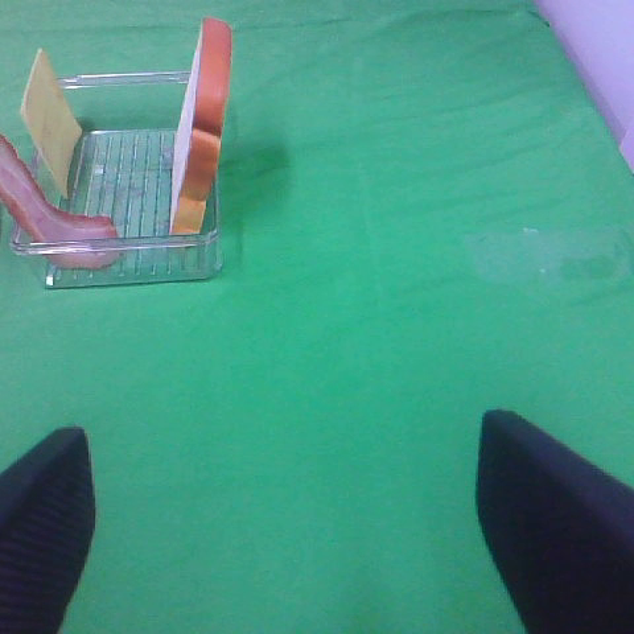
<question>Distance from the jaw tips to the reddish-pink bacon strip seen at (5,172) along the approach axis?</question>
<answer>32.3cm</answer>
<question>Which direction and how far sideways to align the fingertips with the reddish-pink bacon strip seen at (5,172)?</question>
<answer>16.4cm to the left</answer>
